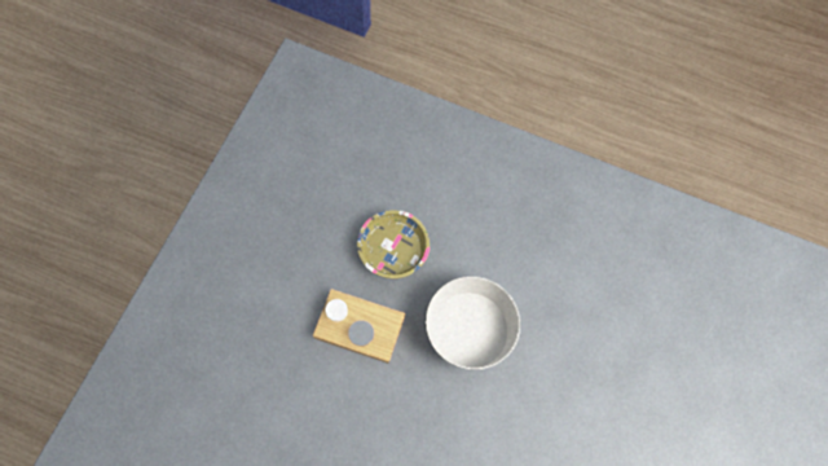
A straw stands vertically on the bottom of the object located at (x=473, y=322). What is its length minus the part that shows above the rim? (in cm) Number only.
5
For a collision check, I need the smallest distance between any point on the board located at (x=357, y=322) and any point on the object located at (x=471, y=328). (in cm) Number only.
4
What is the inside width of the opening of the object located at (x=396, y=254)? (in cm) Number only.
10
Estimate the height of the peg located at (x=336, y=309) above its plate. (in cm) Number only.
1
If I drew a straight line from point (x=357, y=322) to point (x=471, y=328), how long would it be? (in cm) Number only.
16
